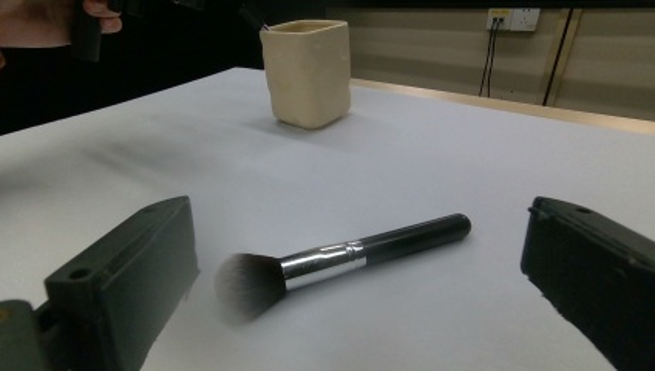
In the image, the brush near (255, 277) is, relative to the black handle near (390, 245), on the left.
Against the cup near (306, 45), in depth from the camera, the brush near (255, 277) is closer.
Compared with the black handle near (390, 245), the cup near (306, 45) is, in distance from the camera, farther.
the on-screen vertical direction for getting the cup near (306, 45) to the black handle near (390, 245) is down
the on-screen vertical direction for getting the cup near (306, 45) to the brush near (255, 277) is down
